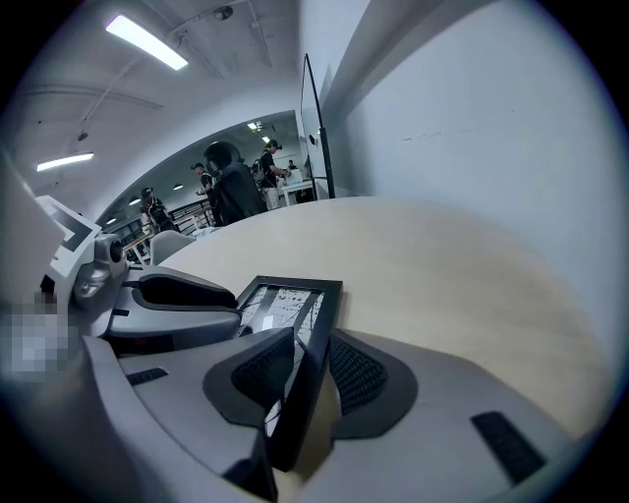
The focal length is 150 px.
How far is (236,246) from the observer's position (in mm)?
369

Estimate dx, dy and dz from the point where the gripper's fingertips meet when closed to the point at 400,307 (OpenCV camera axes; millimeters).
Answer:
(98, 1, 27)

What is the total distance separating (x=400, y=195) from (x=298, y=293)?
29.81 inches

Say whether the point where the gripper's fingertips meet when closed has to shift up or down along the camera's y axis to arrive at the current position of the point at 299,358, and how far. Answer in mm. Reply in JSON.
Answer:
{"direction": "down", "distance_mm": 30}

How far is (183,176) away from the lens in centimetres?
314.5

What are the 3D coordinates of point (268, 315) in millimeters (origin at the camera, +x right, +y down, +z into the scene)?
(-41, 59, 132)

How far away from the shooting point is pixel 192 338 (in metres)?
0.079

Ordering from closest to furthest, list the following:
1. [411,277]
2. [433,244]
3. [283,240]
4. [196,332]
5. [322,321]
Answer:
[196,332] < [322,321] < [411,277] < [433,244] < [283,240]

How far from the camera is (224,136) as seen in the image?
2.927 m

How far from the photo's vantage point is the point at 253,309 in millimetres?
143

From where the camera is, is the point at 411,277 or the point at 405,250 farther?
the point at 405,250

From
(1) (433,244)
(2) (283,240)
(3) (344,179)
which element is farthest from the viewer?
(3) (344,179)

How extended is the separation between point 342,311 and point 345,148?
1511 millimetres

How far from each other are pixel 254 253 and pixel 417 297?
0.977 ft

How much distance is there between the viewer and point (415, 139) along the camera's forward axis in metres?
0.419

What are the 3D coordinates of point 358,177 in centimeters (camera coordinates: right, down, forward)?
(38.6, -64.6, 111.6)

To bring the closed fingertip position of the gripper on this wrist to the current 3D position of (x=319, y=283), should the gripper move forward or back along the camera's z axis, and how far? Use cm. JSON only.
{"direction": "forward", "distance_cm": 4.7}

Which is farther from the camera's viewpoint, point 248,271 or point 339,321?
point 248,271

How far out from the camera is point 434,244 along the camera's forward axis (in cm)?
21.1

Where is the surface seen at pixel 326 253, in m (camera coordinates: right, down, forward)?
(0.026, -0.001, 0.254)

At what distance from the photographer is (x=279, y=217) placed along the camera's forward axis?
549mm

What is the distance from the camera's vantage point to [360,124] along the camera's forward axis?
78.6 centimetres

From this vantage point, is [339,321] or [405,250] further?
[405,250]

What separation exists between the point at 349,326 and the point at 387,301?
0.170 ft

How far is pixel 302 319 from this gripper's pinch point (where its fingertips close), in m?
0.027

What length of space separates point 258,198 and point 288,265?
59.5cm

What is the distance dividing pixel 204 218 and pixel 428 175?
4638 mm
